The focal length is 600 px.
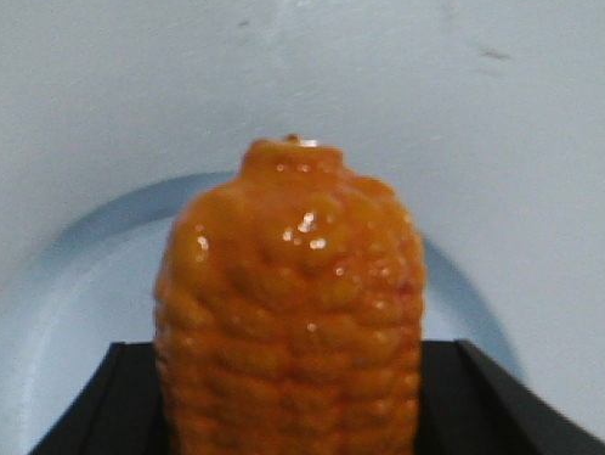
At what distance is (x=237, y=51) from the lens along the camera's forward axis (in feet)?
0.690

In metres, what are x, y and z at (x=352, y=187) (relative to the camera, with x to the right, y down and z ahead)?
(0.008, -0.006, 0.096)

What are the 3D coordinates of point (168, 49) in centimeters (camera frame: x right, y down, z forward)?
(-4.7, -6.2, 20.9)

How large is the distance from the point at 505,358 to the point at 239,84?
0.437 feet

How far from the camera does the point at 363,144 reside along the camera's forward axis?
0.696ft

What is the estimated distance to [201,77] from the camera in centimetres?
20.9

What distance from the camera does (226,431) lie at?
0.293ft

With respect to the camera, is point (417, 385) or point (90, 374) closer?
point (417, 385)

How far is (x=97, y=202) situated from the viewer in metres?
0.205

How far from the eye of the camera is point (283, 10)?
0.212 m

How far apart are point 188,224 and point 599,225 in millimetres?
177

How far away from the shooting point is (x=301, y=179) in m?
0.095

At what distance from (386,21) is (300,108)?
0.145 ft

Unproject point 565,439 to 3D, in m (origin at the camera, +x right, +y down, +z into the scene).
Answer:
(0.035, 0.028, 0.082)

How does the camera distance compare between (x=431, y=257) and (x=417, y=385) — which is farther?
(x=431, y=257)

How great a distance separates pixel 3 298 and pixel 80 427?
0.134m

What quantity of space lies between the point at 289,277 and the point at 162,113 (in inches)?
5.47

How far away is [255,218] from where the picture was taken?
0.088m

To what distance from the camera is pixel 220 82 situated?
0.687 feet

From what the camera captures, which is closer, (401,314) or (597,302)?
(401,314)

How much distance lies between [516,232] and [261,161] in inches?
5.71
